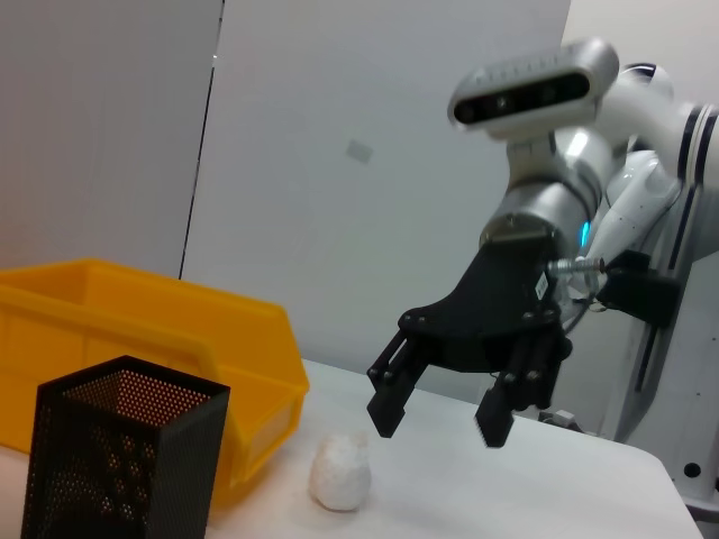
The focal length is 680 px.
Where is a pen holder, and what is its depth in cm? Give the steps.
Location: (128, 429)
Edge pixels: (31, 442), (216, 463)
Apparent size = sqrt((216 - 31)**2 + (463 - 442)**2) = 186 px
Actual size ~ 9.6 cm
Distance = focal length * actual size / apparent size = 680 * 9.6 / 186 = 35.1 cm
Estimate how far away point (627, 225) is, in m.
1.759
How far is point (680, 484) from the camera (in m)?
1.901
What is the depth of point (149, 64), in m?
0.815
